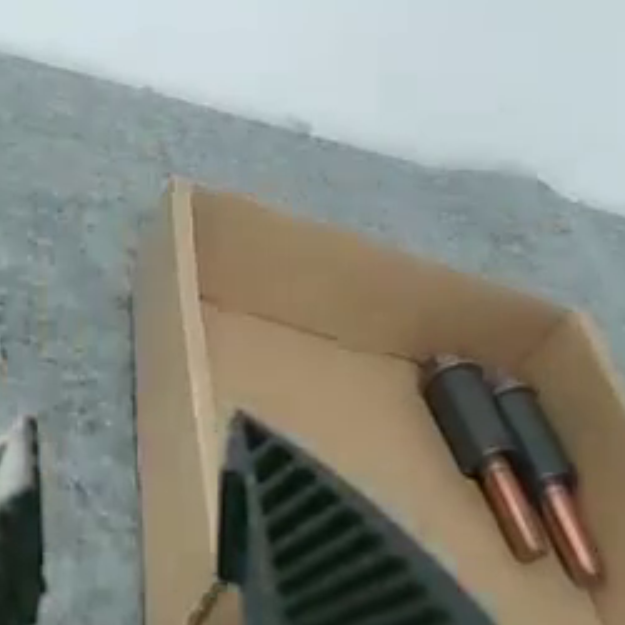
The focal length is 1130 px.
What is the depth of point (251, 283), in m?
0.366
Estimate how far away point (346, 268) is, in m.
0.362
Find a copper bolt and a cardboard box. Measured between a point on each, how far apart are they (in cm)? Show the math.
Copper bolt: at (503, 488), depth: about 34.3 cm
Cardboard box: at (296, 323), depth: about 38.0 cm
Gap across the image: about 7.6 cm
Depth gap = 38.0 - 34.3 = 3.7 cm
Total distance = sqrt(gap across the image^2 + depth gap^2) = sqrt(7.6^2 + 3.7^2) = 8.5 cm
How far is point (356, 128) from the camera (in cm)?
54.7
